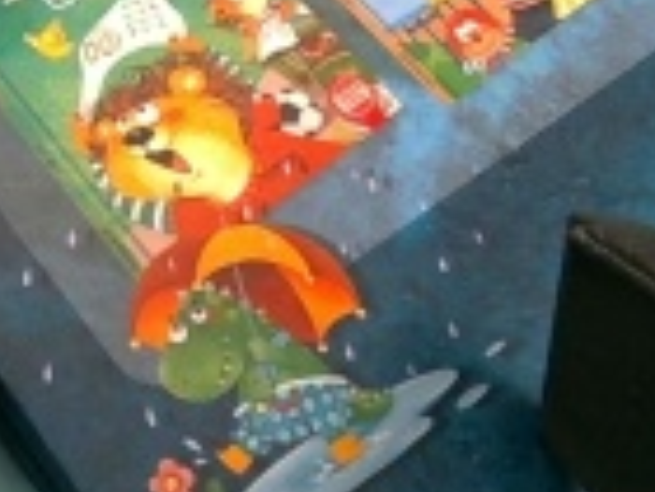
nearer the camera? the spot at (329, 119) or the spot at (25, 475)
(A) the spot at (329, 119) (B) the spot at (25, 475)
(B) the spot at (25, 475)

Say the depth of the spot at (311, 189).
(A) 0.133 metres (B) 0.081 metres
(A) 0.133 metres

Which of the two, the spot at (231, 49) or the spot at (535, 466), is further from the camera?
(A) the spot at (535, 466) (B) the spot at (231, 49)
(B) the spot at (231, 49)

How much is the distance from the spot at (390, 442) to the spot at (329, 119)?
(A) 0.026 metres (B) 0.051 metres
(B) 0.051 metres

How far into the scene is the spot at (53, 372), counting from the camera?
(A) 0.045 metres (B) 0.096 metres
(B) 0.096 metres

